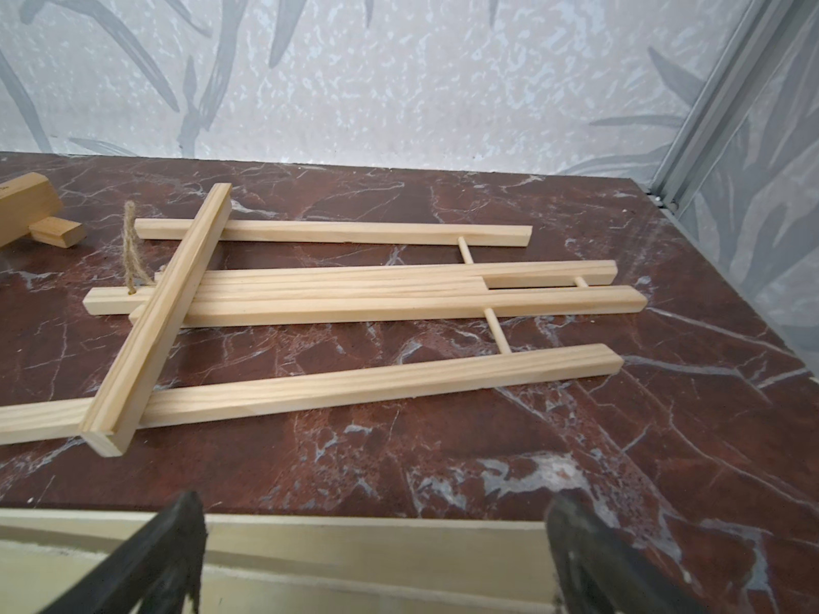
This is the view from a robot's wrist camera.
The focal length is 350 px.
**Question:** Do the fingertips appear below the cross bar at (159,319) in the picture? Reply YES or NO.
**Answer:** YES

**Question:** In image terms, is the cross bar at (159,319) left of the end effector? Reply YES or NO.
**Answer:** YES

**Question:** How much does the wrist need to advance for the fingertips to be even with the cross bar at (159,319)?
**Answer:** 10.5 cm

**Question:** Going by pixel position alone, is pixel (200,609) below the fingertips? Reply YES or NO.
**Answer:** YES

